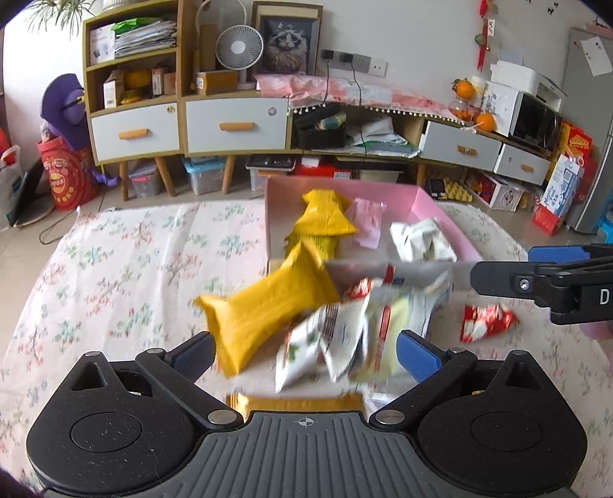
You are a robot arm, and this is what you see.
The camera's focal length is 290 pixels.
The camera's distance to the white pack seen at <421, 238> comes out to 31.3 centimetres.
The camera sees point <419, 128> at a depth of 101.2 centimetres.
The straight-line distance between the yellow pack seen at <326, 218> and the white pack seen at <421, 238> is 11.4 centimetres.
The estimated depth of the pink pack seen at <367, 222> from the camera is 35.5 centimetres.
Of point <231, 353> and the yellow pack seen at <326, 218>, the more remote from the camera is the yellow pack seen at <326, 218>.
